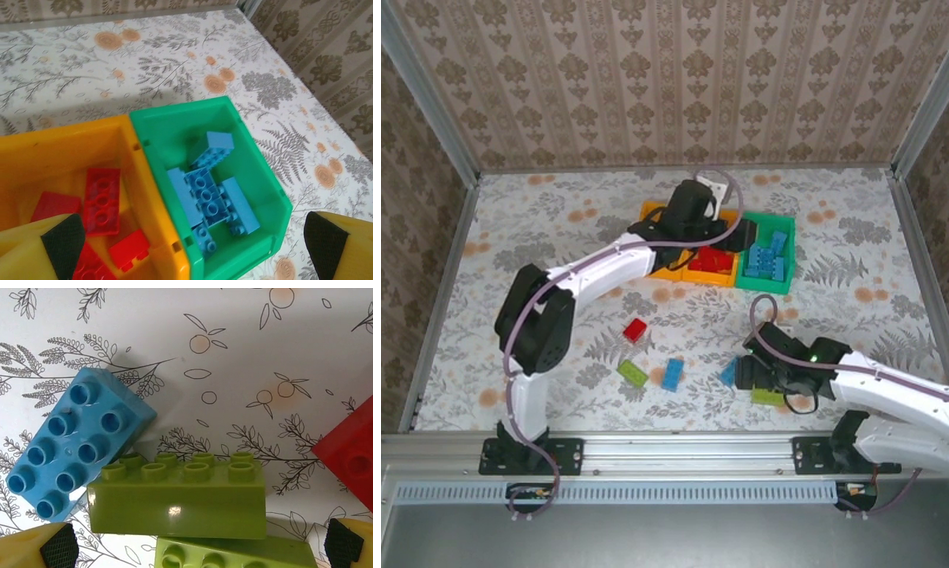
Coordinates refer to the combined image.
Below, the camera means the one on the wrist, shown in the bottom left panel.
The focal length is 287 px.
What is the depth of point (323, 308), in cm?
11.0
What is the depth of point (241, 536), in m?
0.095
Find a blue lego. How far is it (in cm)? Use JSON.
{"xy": [78, 443], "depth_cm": 11.6}
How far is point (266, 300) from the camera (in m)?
0.113
